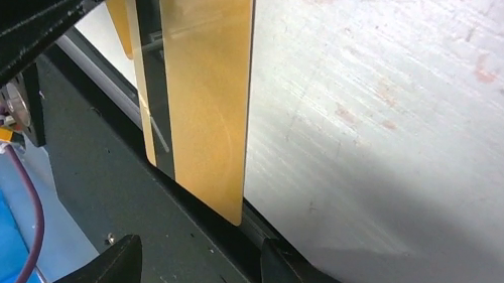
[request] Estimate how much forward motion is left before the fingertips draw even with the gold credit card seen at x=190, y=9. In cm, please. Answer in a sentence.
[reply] The axial distance from the jaws to the gold credit card seen at x=190, y=9 is 2.4 centimeters.
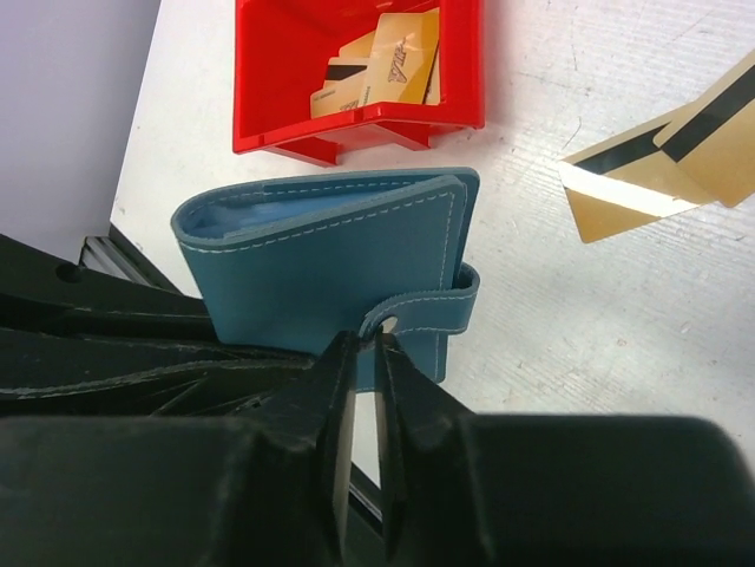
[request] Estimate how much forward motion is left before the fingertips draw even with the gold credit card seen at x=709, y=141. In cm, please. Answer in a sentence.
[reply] The axial distance from the jaws to the gold credit card seen at x=709, y=141 is 12.6 centimeters.
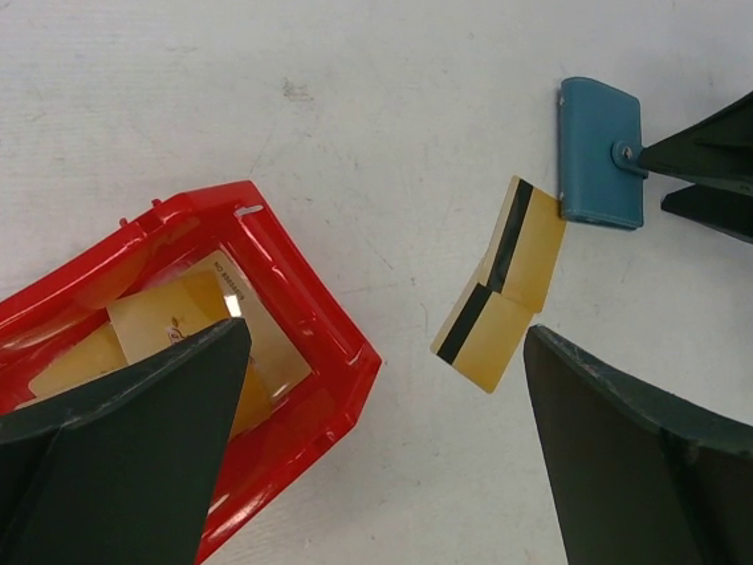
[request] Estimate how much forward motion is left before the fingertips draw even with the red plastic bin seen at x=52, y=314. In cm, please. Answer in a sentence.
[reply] The axial distance from the jaws to the red plastic bin seen at x=52, y=314 is 3.3 centimeters.
